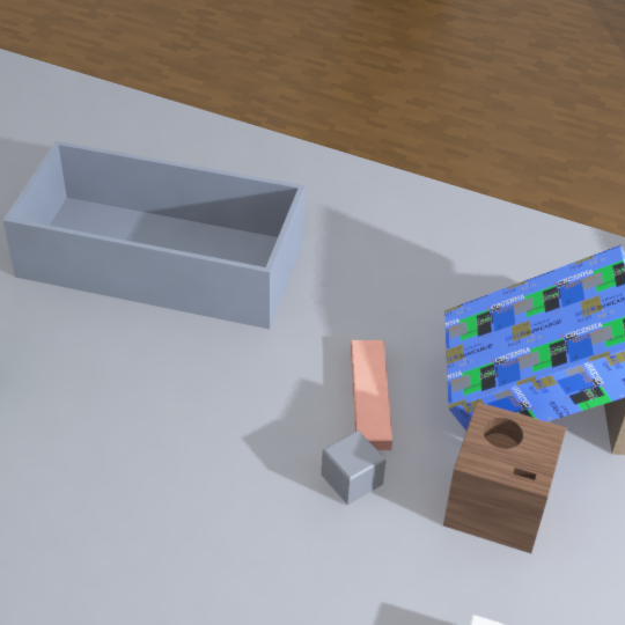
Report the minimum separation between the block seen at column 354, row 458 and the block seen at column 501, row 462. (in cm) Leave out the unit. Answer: 4.9
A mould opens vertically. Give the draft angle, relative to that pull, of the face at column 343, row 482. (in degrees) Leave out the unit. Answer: 1
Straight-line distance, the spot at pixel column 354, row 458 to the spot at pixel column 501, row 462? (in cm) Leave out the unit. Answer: 10.5
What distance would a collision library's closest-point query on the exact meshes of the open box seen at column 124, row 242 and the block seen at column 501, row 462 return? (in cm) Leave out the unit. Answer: 19.5
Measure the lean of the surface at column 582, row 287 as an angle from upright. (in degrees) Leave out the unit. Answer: 57
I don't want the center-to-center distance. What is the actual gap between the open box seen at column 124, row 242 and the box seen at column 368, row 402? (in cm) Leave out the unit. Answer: 6.9
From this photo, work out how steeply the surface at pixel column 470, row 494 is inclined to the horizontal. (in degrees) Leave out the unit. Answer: 90
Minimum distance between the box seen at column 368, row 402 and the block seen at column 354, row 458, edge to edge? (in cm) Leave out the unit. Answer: 0.5
